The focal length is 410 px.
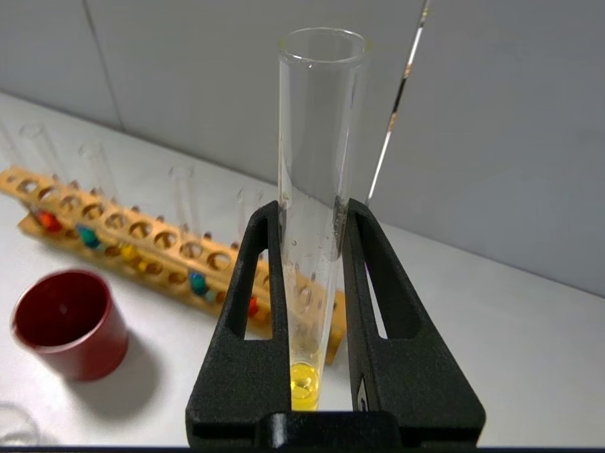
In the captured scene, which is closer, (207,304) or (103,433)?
(103,433)

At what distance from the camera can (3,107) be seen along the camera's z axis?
25.94 inches

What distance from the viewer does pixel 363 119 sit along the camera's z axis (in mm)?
461

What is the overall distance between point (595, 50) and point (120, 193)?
0.537m

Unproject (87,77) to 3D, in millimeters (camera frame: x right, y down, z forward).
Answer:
(-318, -221, 585)

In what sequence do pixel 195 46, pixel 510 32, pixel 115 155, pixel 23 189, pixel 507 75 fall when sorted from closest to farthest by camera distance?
pixel 510 32
pixel 507 75
pixel 23 189
pixel 195 46
pixel 115 155

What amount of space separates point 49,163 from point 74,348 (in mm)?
172

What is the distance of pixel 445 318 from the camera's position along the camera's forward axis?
471 millimetres

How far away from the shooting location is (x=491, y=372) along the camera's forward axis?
43.5cm

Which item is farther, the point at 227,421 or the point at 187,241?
the point at 187,241

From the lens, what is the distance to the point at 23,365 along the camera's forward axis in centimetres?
38.7

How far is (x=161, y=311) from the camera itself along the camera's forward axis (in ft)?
1.449

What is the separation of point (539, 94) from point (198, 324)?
39.6 centimetres

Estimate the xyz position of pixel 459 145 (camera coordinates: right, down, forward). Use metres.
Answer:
(0.163, -0.084, 0.439)

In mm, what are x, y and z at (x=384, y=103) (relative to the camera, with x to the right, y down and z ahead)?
(85, -129, 437)

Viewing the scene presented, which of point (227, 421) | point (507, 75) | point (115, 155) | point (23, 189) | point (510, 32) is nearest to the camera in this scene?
point (227, 421)

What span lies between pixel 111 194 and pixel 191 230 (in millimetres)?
86

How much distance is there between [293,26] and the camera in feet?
1.364

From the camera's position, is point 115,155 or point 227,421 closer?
point 227,421

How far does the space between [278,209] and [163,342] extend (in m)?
0.342

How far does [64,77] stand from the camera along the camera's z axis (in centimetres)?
60.4

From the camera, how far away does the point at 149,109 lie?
0.585 metres

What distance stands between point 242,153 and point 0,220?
1.073ft
